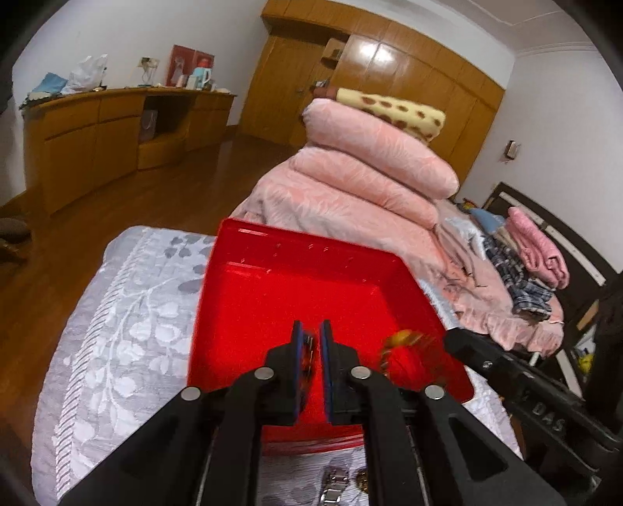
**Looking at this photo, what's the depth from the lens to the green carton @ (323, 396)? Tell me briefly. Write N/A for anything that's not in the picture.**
N/A

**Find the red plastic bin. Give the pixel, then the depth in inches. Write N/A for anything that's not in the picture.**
(273, 296), 11.2 inches

